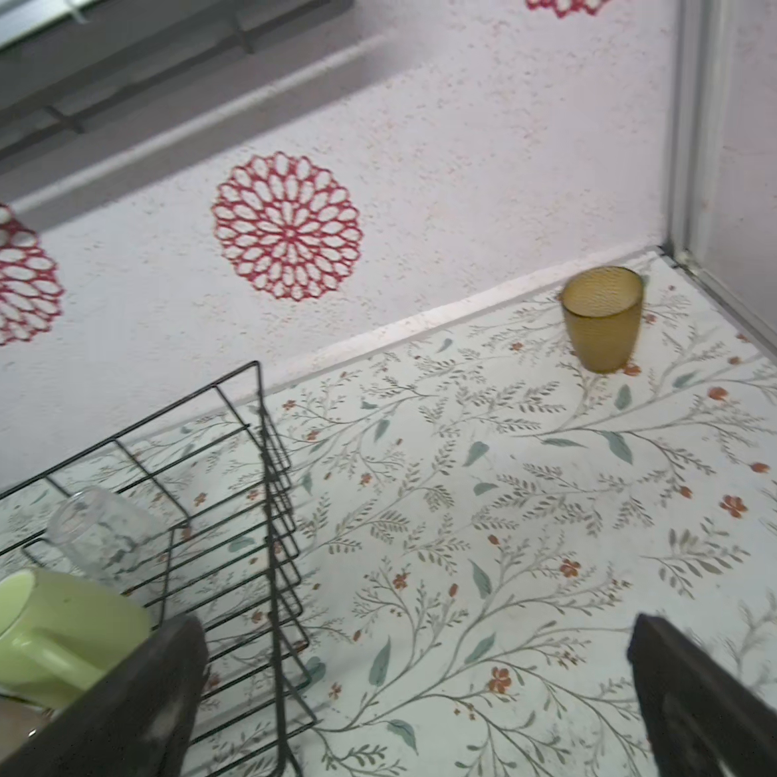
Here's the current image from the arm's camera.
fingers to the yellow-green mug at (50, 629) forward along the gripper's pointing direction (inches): 5.9
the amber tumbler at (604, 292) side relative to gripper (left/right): right
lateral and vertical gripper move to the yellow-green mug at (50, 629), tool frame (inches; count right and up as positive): -10.2, -7.8
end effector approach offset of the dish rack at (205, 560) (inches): 10.9
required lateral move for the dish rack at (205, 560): left
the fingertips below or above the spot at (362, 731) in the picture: above
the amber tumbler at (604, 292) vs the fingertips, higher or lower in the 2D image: higher
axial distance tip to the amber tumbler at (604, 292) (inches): 14.4
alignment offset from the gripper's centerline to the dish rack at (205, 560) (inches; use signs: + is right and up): -8.6, -10.6
